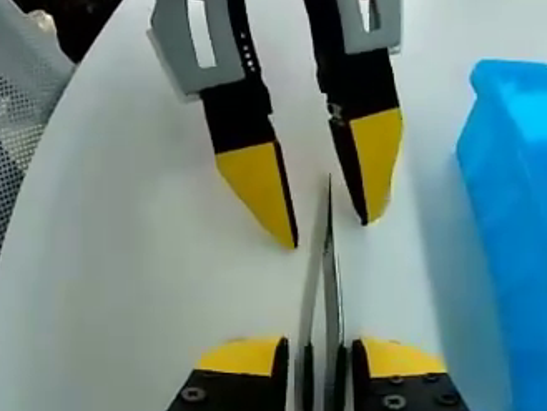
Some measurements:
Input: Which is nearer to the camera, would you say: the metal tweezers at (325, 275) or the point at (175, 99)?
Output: metal tweezers at (325, 275)
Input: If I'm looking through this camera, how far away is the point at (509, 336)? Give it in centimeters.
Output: 10.9
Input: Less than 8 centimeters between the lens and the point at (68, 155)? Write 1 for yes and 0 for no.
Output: 0
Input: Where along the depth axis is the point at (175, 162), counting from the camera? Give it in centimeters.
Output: 17.3
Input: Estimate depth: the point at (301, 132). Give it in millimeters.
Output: 173
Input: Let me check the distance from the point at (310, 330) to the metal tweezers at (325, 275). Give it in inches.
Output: 0.9
